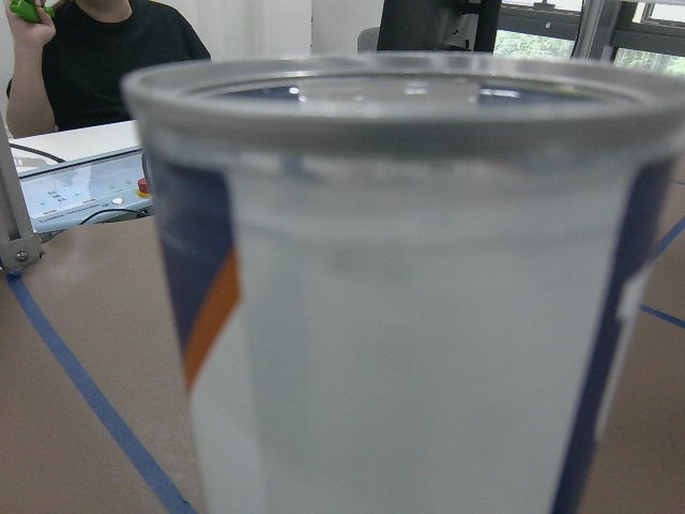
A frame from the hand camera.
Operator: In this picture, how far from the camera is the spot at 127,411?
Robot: ~0.311 m
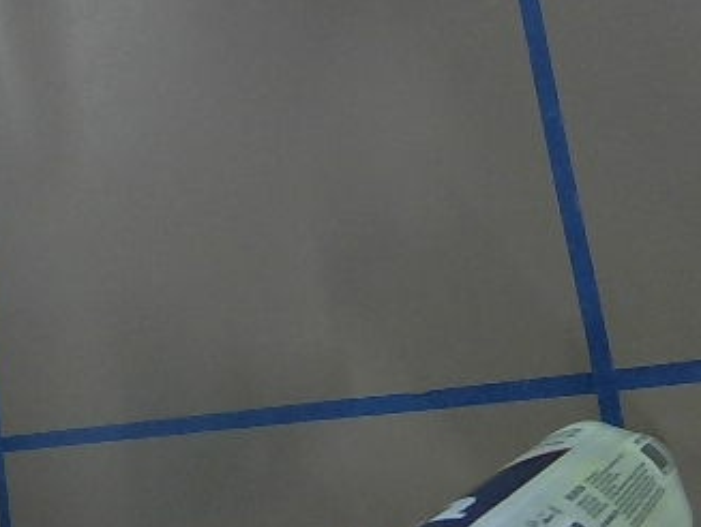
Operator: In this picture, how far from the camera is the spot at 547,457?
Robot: ~0.385 m
